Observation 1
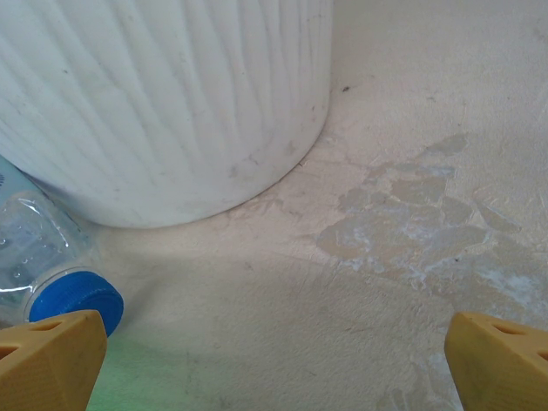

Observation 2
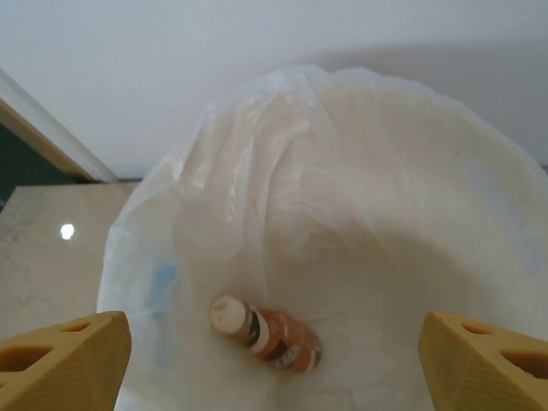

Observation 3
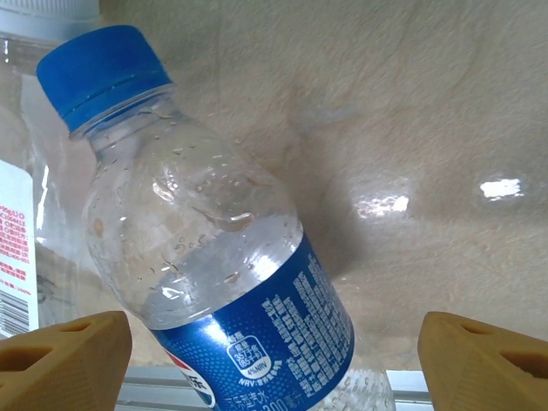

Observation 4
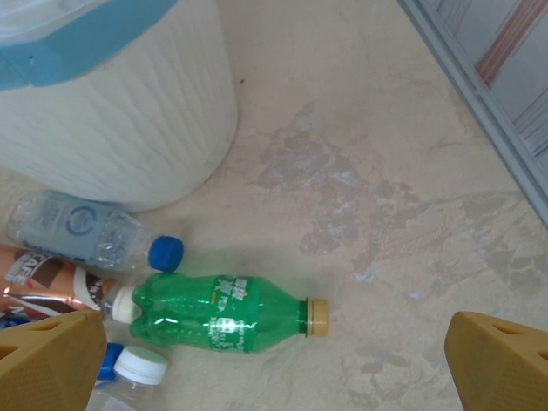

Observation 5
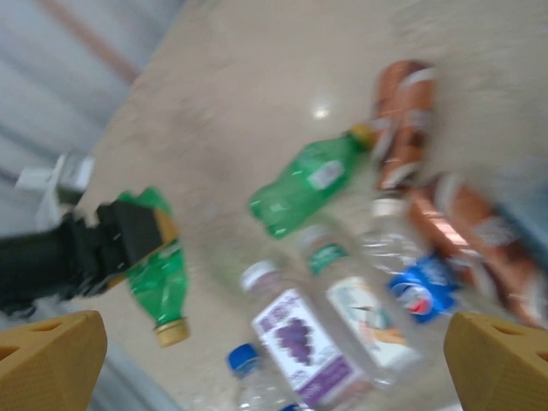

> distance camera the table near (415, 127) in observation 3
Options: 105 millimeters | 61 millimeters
105 millimeters
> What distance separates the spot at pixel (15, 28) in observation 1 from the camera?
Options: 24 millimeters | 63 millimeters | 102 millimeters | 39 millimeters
102 millimeters
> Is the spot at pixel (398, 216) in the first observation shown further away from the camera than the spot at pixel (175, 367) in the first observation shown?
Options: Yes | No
Yes
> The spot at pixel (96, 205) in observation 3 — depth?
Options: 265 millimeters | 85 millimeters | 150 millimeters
85 millimeters
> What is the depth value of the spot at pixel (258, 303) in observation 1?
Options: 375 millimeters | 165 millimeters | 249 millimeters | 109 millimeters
165 millimeters
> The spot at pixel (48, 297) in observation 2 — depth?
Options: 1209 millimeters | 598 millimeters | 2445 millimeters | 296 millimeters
598 millimeters
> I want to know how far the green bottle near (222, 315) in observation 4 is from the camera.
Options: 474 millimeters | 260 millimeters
260 millimeters
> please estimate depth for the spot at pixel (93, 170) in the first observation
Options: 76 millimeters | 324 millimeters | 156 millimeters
156 millimeters
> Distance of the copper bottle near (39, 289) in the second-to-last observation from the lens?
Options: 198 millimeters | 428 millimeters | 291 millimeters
291 millimeters
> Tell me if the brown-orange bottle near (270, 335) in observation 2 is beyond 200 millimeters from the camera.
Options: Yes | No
Yes
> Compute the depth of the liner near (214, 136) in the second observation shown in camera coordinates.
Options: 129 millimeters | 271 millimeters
271 millimeters
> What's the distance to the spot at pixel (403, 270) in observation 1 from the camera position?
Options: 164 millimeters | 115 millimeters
164 millimeters
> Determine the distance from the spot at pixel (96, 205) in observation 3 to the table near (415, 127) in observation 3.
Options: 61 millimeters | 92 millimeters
92 millimeters
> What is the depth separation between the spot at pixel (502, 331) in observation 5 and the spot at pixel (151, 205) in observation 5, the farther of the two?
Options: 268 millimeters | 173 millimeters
268 millimeters
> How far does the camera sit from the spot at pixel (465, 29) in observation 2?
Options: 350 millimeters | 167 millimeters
350 millimeters
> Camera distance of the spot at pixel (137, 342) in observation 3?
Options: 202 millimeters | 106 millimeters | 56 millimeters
202 millimeters
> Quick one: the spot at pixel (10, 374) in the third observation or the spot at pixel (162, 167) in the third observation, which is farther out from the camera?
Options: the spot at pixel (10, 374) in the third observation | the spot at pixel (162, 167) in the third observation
the spot at pixel (162, 167) in the third observation
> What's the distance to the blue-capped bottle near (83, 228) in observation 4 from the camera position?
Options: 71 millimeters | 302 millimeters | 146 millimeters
302 millimeters
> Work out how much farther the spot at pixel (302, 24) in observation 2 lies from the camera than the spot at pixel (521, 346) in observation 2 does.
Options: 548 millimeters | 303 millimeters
303 millimeters
